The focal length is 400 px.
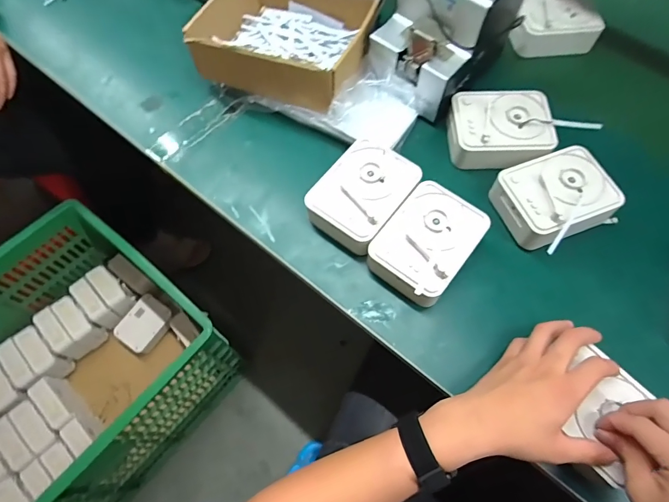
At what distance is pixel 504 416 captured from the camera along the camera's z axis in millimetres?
327

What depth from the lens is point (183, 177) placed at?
542 mm

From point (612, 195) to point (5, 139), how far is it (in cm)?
106.0

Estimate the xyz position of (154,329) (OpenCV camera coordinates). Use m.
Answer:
(-0.451, 0.198, 1.022)

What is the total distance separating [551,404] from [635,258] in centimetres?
28.1

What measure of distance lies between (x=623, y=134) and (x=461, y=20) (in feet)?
1.947

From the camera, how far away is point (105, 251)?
3.429 ft

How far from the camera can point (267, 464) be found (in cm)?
100.5

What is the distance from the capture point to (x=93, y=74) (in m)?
0.628

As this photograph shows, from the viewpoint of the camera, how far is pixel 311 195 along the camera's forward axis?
18.78 inches

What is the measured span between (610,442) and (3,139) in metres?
1.097

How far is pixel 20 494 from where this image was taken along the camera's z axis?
837 millimetres

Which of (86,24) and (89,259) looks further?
(89,259)

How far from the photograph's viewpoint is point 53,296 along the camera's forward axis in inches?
40.00

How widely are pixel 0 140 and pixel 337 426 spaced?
2.789 feet

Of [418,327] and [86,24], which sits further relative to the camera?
[86,24]

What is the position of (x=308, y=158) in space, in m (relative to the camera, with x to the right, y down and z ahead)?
(-0.034, -0.125, 0.546)

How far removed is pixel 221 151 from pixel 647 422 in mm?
562

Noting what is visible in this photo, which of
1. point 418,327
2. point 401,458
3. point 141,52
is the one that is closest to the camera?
point 401,458

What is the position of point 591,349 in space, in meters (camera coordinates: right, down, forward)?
(0.261, 0.101, 0.388)

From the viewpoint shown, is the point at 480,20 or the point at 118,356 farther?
the point at 118,356

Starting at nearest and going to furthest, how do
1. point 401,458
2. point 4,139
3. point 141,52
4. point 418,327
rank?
point 401,458, point 418,327, point 141,52, point 4,139

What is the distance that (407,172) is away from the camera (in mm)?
481
